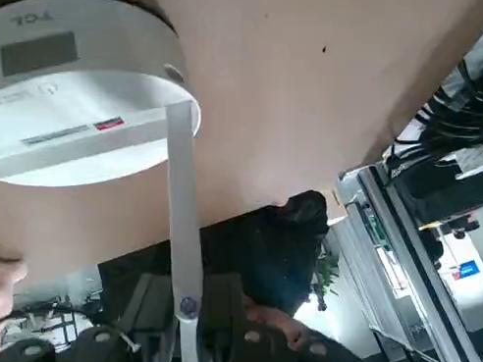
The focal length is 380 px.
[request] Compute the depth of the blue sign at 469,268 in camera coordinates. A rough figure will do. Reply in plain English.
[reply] Roughly 195in.
